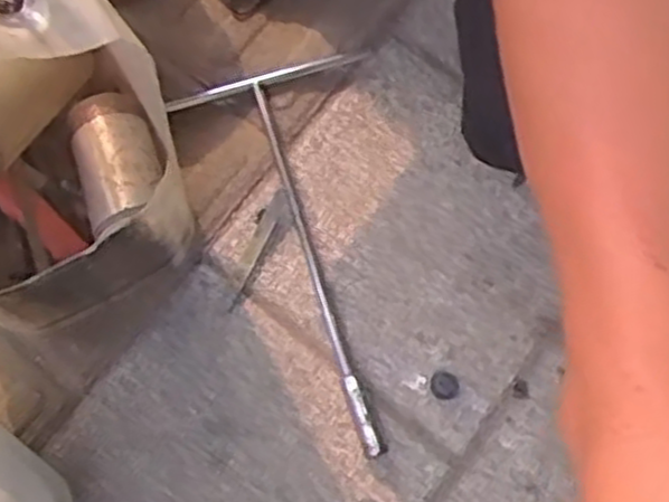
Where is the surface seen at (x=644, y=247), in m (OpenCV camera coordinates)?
(0.099, -0.002, 0.292)

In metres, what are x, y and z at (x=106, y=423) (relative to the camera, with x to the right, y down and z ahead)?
(-0.172, 0.130, 0.657)

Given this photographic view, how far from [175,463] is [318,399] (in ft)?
0.384

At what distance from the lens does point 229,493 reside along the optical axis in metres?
0.656

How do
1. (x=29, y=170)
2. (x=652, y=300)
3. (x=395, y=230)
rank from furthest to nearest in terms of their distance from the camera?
(x=395, y=230), (x=29, y=170), (x=652, y=300)

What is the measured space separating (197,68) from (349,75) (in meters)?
0.127

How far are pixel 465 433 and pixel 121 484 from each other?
25.9cm

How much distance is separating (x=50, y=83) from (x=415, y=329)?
34.2cm

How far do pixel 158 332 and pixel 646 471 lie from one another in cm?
45.2

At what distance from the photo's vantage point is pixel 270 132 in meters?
0.706

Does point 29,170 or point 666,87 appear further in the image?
point 29,170

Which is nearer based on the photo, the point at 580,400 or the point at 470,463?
the point at 580,400

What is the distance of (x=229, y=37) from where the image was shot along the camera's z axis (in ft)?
2.367

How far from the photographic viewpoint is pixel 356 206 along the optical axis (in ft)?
2.323

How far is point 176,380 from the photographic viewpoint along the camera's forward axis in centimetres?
66.2

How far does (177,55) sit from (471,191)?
0.875 ft

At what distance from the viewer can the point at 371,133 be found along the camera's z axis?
719 millimetres

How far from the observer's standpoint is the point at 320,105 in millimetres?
720

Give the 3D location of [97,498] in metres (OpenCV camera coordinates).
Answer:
(-0.174, 0.181, 0.643)

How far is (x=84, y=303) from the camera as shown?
61.4 centimetres

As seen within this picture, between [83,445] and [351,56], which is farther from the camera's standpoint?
[351,56]

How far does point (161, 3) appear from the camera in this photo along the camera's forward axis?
0.738 meters

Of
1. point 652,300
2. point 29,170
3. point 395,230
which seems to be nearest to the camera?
point 652,300
